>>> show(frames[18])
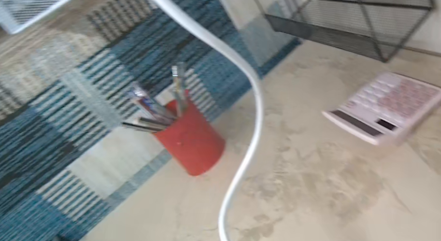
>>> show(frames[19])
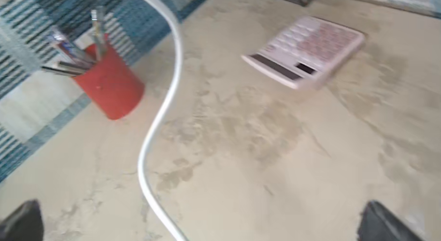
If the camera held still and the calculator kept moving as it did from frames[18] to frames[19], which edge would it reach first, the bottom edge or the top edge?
The top edge.

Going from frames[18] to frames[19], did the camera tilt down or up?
Down.

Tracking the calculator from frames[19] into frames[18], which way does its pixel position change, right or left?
Right.

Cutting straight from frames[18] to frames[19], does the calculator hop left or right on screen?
Left.

